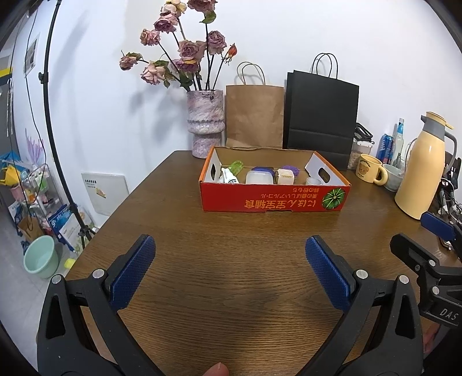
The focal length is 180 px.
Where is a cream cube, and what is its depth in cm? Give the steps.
Location: (285, 177)
Endpoints: (276, 176), (294, 176)
Size in pixels = 294 - 276 = 18 px
Actual size ~ 4.7 cm
Distance = focal length * actual size / size in pixels = 180 * 4.7 / 18 = 47.0 cm
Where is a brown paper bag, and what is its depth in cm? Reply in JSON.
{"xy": [253, 116], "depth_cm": 57.0}
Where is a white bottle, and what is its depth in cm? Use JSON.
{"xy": [229, 177], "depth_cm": 41.9}
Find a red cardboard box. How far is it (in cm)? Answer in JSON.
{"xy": [274, 200], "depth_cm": 34.2}
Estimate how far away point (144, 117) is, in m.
0.673
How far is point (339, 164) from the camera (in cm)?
55.4
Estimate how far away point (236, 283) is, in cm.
22.1
